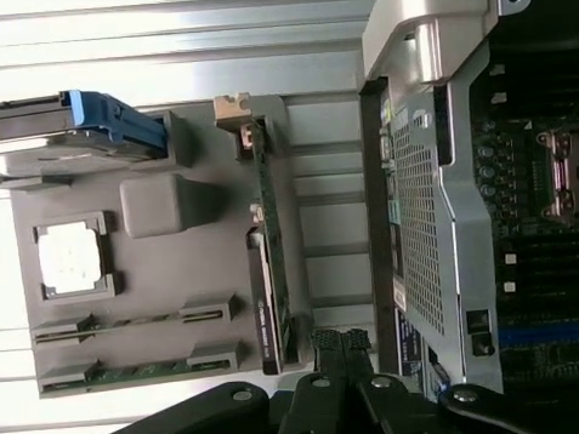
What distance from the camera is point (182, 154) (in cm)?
34.5

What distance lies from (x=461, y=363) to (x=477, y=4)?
0.510 ft

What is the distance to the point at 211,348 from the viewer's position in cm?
36.4

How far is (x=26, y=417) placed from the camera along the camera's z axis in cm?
38.7

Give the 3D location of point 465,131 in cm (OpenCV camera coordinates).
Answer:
(8.1, -4.0, 21.6)

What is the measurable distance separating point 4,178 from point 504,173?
356 mm

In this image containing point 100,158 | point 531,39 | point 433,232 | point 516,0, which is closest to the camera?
point 516,0

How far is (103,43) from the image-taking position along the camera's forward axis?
37.2cm

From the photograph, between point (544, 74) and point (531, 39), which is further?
point (544, 74)

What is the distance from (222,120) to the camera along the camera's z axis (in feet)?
0.824

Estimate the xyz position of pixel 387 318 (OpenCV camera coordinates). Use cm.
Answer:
(7.4, 7.5, 35.8)

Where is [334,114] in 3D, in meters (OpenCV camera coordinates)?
(0.035, -0.080, 0.367)

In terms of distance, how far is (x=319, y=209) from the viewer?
372 mm

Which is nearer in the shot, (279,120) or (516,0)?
(516,0)

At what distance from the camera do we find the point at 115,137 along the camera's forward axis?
0.809ft

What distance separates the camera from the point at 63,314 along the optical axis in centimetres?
37.2

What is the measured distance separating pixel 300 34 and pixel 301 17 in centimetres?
1.3

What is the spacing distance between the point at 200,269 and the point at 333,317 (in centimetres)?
10.8

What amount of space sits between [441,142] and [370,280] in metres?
0.177

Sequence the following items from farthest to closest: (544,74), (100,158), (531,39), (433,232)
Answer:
(544,74) > (531,39) > (100,158) > (433,232)

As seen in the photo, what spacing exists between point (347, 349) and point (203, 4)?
322 millimetres

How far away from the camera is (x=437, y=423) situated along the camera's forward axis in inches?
3.43

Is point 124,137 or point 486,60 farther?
point 124,137
